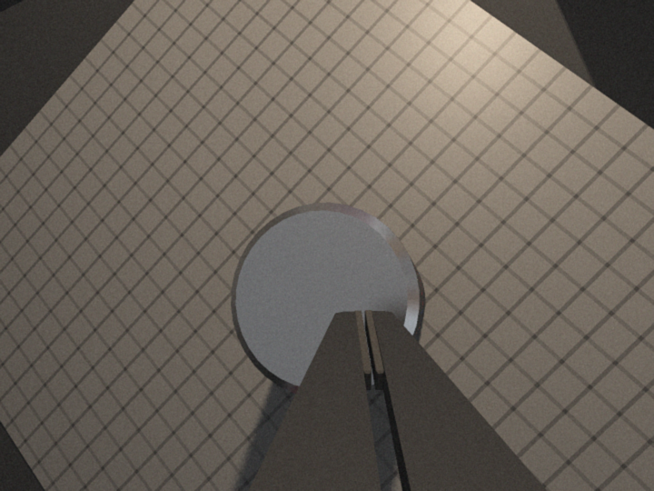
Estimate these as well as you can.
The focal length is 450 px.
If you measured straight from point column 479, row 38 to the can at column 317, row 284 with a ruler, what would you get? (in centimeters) 20 centimetres
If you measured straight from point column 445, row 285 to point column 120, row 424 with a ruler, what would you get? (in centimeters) 23 centimetres
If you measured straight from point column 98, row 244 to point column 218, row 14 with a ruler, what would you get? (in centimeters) 19 centimetres
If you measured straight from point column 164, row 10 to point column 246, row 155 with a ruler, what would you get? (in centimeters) 14 centimetres
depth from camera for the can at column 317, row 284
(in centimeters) 17 centimetres
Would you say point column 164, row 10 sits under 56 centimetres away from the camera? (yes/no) yes
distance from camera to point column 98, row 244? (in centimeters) 32 centimetres
